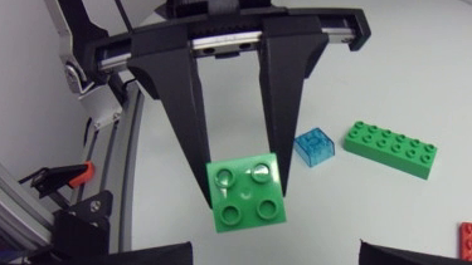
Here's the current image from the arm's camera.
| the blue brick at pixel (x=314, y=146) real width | 3.3 centimetres |
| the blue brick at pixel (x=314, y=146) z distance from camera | 29.1 centimetres |
